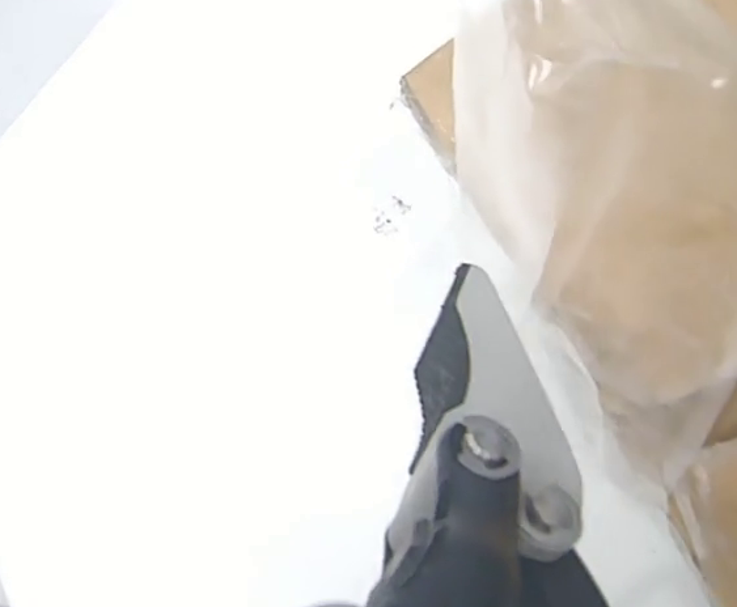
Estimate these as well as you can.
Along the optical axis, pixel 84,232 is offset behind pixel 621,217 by 26 cm.
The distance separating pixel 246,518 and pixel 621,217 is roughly 30 cm.
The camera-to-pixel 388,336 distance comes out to 38 cm.
